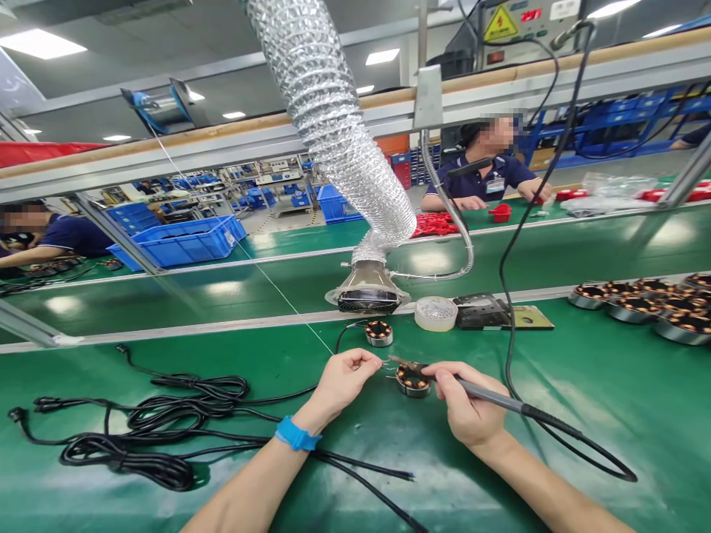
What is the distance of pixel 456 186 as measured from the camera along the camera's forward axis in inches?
50.20

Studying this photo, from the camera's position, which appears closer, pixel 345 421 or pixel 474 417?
pixel 474 417

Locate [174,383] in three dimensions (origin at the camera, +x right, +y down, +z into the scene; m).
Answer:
(-0.352, 0.301, 0.420)

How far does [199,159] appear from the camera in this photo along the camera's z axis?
0.323 m

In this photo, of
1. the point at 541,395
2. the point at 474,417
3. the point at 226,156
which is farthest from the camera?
the point at 541,395

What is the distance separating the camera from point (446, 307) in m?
0.526

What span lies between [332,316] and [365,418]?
11.24 inches

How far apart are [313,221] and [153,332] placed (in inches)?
125.66

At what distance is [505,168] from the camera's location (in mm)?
1266

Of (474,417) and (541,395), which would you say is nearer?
(474,417)

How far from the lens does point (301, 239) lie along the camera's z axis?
3.769 feet

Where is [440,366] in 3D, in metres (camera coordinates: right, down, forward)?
(0.097, 0.154, 0.280)

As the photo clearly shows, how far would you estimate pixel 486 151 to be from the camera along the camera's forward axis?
1.190 meters

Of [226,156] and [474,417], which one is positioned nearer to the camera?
[474,417]

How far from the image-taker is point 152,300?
3.546ft

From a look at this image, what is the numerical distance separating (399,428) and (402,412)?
0.091 feet

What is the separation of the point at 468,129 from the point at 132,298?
6.465 feet

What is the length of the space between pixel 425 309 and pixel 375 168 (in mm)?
411

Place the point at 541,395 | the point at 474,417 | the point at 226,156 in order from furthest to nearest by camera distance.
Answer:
the point at 541,395 → the point at 226,156 → the point at 474,417

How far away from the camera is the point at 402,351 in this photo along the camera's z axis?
0.466 metres

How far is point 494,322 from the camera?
509 millimetres

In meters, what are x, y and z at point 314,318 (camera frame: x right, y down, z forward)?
(-0.110, 0.178, 0.598)

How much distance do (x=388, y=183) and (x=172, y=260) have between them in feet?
3.693
